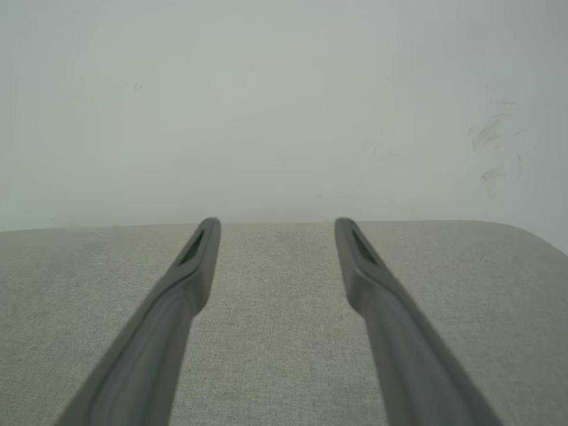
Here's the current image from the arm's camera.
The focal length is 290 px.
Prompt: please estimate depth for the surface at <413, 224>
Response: 48.2 cm

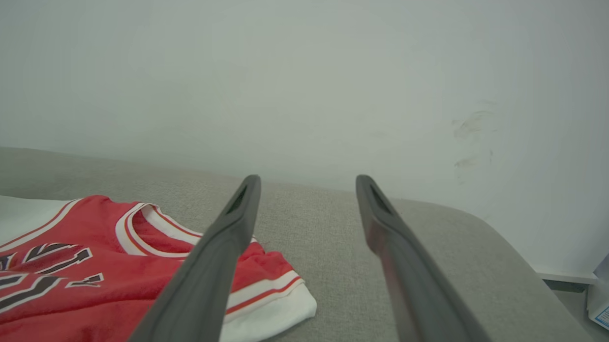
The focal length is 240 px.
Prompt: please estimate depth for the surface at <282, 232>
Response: 29.8 cm

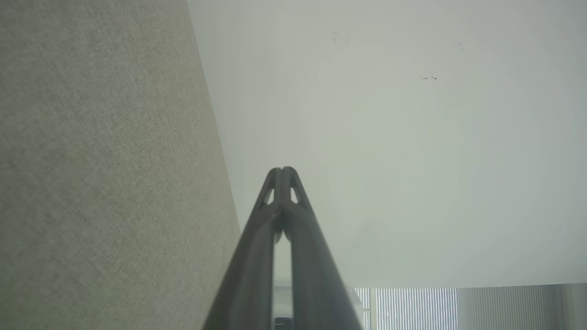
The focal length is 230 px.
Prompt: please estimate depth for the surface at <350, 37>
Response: 51.5 cm

